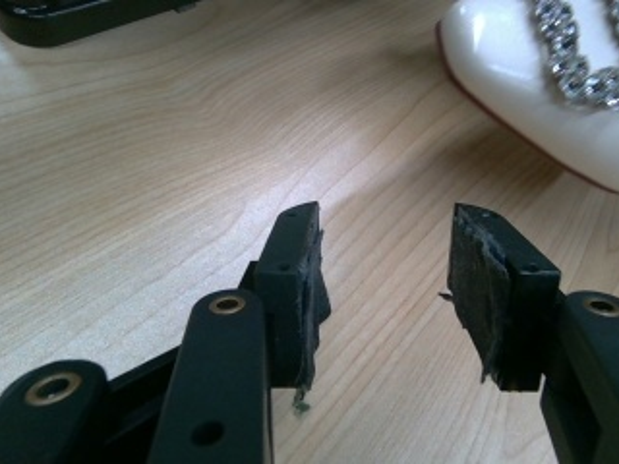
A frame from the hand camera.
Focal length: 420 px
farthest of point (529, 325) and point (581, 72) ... point (581, 72)
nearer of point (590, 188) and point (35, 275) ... point (35, 275)
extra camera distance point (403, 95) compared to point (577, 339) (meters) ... 0.15
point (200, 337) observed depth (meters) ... 0.07
